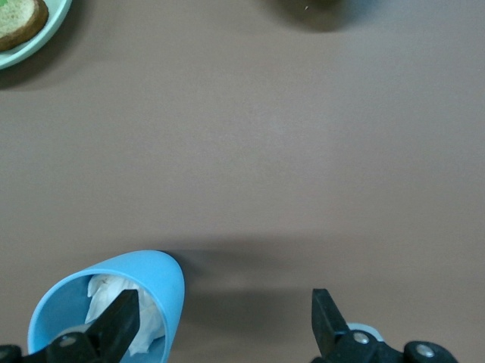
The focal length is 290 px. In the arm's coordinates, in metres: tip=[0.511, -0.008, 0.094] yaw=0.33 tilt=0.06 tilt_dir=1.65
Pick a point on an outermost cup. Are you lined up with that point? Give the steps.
Outermost cup: at (61, 310)
Where the gripper would land: (232, 250)
Gap right in the picture ≈ -0.110 m
Gap up in the picture ≈ -0.017 m
Picture right, in the arm's axes = (cos(yaw), sin(yaw)) = (cos(0.33), sin(0.33)) = (0.946, 0.324)
Picture up, in the arm's axes = (-sin(yaw), cos(yaw)) = (-0.324, 0.946)
Move = gap right * picture right + gap up * picture up = -0.110 * (0.946, 0.324) + (-0.017) * (-0.324, 0.946) = (-0.099, -0.052) m
Target = tip + move = (0.511, -0.008) + (-0.099, -0.052) = (0.412, -0.060) m
Distance to move = sqrt((-0.099)^2 + (-0.052)^2) = 0.112 m
Lined up (within 0.02 m)? 0.112 >= 0.02, so no
